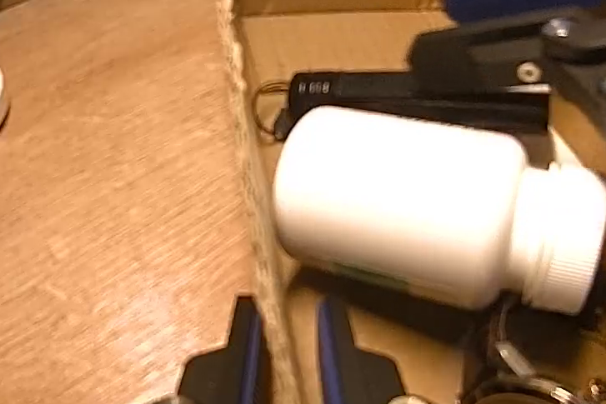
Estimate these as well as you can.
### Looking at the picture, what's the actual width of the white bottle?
39 mm.

